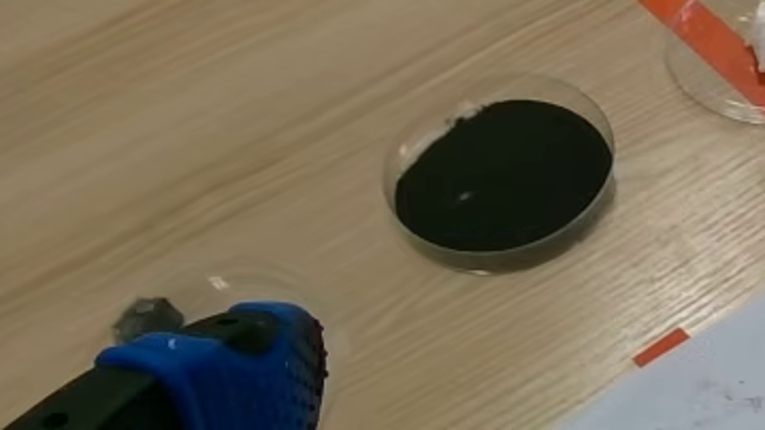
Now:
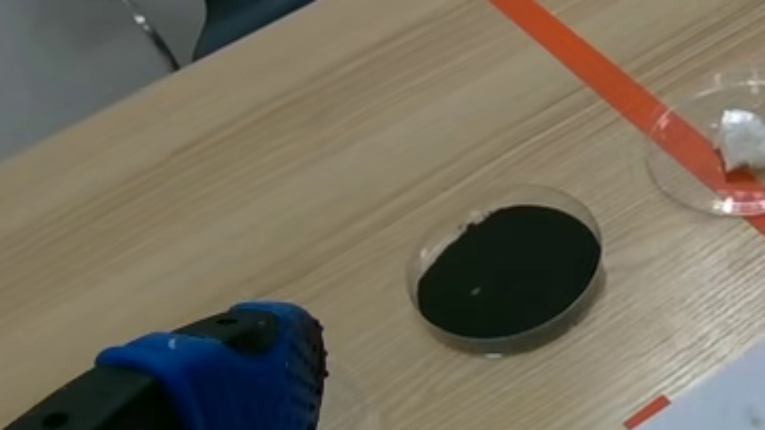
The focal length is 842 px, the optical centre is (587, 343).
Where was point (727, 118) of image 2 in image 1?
[763, 10]
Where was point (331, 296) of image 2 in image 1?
[296, 193]
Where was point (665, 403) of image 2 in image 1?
[683, 337]
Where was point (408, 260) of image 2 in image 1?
[385, 157]
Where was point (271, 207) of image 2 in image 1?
[227, 88]
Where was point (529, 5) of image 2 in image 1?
out of view
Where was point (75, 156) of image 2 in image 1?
out of view
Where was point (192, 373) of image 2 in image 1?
on the gripper
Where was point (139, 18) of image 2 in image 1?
out of view
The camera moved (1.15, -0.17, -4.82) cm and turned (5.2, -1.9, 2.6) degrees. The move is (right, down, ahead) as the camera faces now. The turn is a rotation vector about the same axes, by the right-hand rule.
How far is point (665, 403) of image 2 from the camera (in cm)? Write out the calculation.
In image 1: (683, 337)
Lens distortion: small
Corrected for the turn = (683, 337) rotated by (-5.2, 1.9, -2.6) degrees = (713, 409)
Parallax in x = 713 - 665 = 48 px
Pixels from centre = 713 - 587 = 126 px
Depth = (focal length * move right - pixels from centre * move ahead) / parallax = (842 * 1.15 - 126 * (-4.82)) / 48 = (968.3 - (-607.32)) / 48 = 1575.62 / 48 = 32.8 cm
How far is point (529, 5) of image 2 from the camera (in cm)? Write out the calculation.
In image 1: out of view, so can't triangulate
Estimated depth: about 49.7 cm
